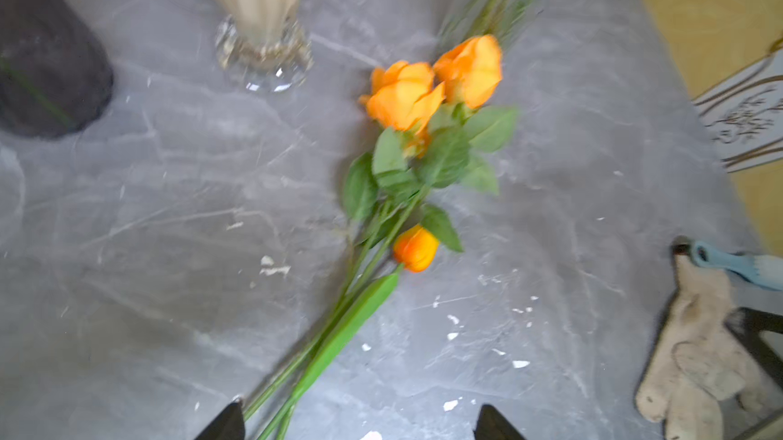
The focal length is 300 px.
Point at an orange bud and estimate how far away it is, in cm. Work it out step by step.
Pixel: (415, 248)
Endpoints: (400, 235), (431, 261)
Size in pixels = sqrt((431 - 400)^2 + (261 - 235)^2) = 40 px
Physical size ≈ 3.4 cm
Distance from the camera = focal length * physical size / size in pixels = 300 * 3.4 / 40 = 25.5 cm
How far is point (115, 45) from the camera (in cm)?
27.0
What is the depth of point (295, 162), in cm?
28.1
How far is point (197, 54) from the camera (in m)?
0.284
